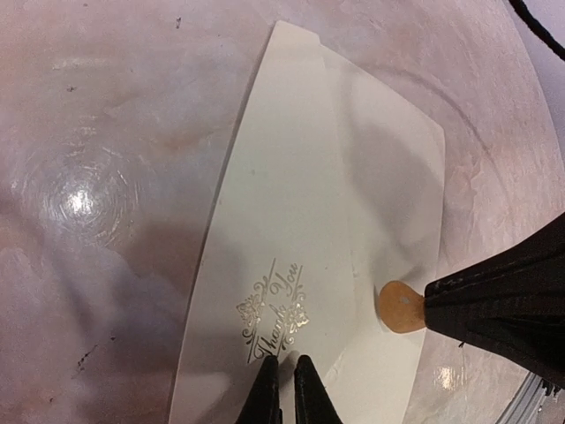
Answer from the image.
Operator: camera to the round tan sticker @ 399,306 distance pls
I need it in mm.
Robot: About 110 millimetres
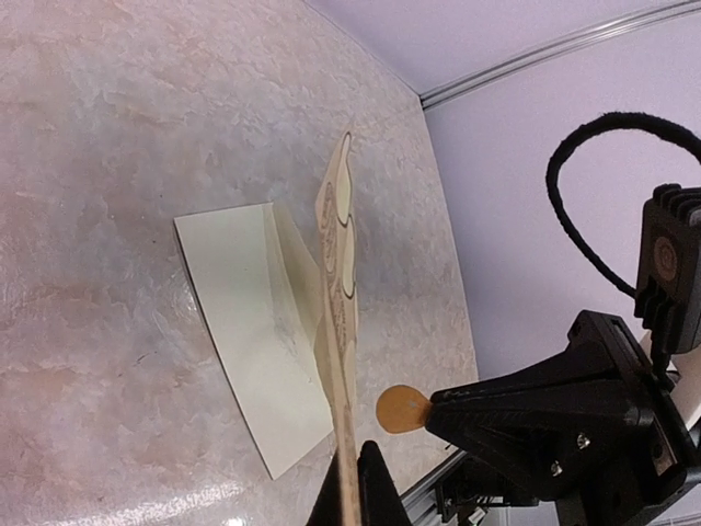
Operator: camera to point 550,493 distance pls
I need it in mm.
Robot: About 127 millimetres
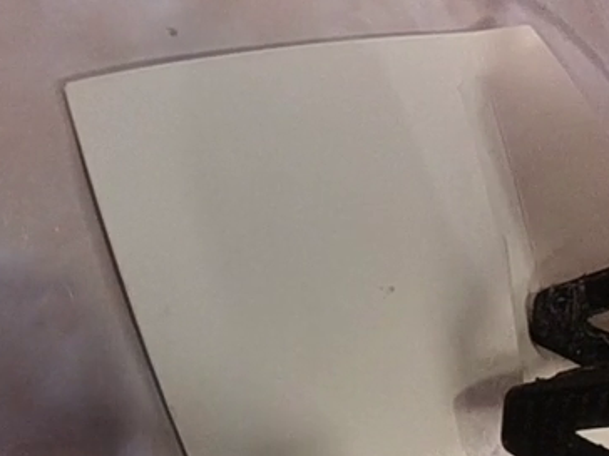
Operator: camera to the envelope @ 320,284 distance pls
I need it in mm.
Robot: About 114 millimetres
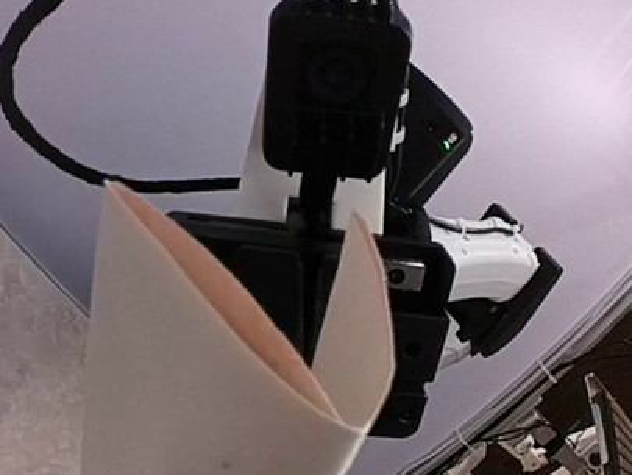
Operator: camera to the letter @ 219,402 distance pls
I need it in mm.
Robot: About 78 millimetres
